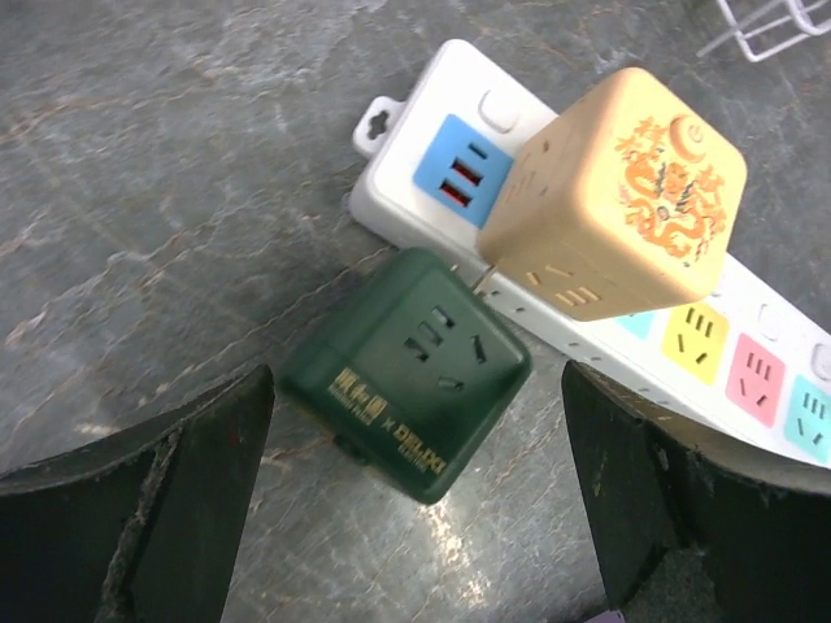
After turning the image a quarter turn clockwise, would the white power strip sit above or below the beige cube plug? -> Above.
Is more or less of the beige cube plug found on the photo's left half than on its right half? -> Less.
